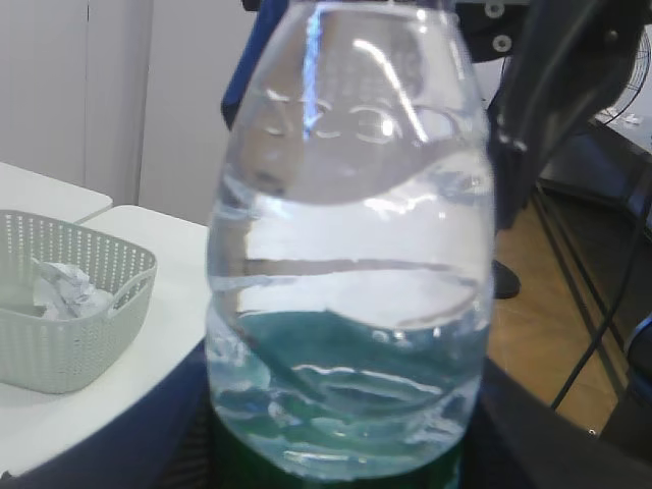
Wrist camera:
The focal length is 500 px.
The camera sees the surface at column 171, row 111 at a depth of 1.9 m.
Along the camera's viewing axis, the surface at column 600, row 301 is 2.8 m out.
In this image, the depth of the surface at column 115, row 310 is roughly 0.5 m.
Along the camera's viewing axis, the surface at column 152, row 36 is 1.8 m out.
